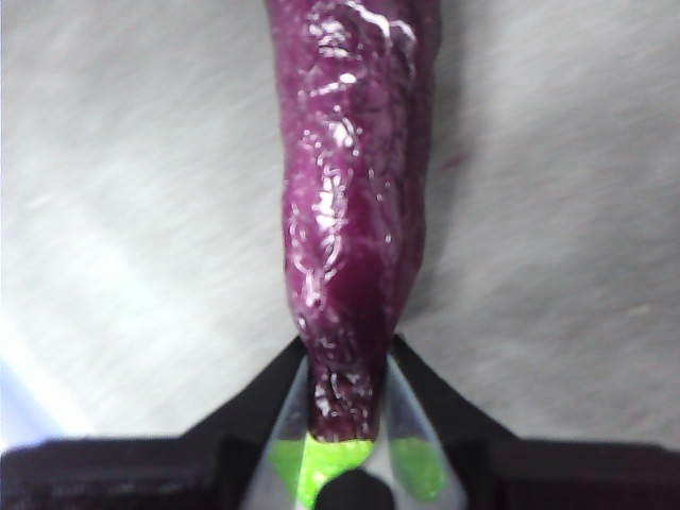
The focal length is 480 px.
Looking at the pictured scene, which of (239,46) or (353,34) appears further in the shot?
(239,46)

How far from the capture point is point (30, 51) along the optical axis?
0.146 metres

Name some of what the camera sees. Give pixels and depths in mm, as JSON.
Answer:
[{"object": "eggplant", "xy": [356, 203], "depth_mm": 97}]

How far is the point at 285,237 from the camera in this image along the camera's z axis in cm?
10.7

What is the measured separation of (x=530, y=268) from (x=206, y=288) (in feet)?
0.301

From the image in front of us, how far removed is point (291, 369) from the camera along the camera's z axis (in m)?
0.106

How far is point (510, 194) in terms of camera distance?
0.128 metres

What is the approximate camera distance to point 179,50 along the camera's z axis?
0.456ft

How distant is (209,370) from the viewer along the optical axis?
14.3 cm

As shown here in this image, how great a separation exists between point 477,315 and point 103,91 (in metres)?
0.127

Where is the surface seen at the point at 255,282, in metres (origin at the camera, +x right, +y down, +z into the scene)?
(-0.027, 0.008, 0.139)

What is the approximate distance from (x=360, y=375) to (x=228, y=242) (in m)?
0.057

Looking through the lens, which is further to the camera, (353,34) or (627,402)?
(627,402)

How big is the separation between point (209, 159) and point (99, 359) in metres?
0.071

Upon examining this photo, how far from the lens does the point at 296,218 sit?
4.02 inches

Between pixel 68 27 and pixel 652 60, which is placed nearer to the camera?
pixel 652 60

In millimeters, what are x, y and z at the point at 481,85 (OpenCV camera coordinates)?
(35, -45, 128)

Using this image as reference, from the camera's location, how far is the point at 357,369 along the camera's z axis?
109mm
